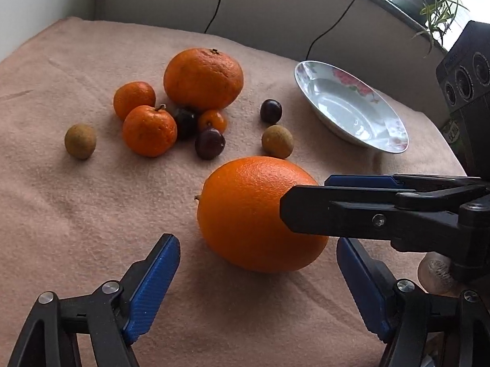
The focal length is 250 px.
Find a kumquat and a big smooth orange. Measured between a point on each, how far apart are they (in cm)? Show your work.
Kumquat: pixel (213, 120), depth ~ 19.7 cm
Big smooth orange: pixel (260, 213), depth ~ 11.3 cm
Difference across the image ~ 7.1 cm
Depth difference = 19.7 - 11.3 = 8.4 cm
Total distance = sqrt(difference across the image**2 + depth difference**2) = sqrt(7.1**2 + 8.4**2) = 11.0 cm
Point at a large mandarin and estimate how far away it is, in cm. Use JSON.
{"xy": [202, 78], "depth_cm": 18.6}
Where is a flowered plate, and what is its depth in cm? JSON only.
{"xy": [344, 108], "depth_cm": 33.1}
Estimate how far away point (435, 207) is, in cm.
6.9
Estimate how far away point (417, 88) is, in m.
0.64
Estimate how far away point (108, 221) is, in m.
0.13
